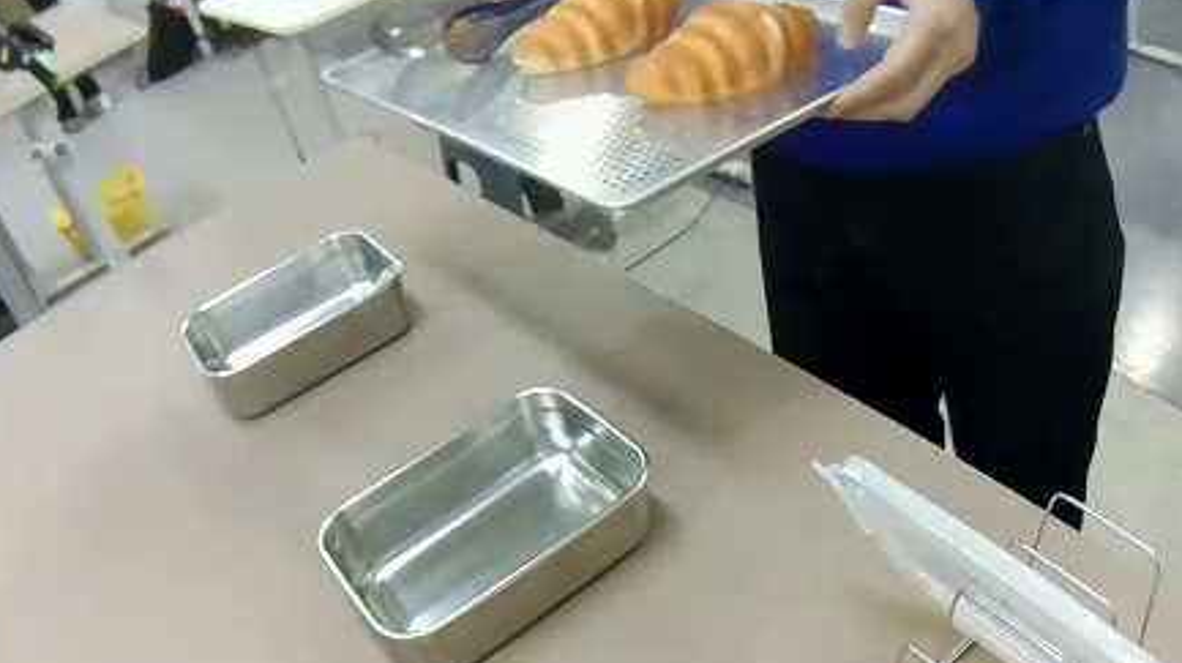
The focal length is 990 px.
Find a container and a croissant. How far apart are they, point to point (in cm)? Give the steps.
Container: pixel (503, 519), depth ≈ 63.4 cm
Croissant: pixel (607, 17), depth ≈ 58.7 cm
Gap in the image plane ≈ 32.4 cm
Depth gap = 63.4 - 58.7 = 4.7 cm
Total distance = √(gap in the image plane² + depth gap²) = √(32.4² + 4.7²) = 32.7 cm
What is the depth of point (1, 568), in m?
0.727
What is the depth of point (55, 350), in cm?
97.2
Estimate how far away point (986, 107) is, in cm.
61.4
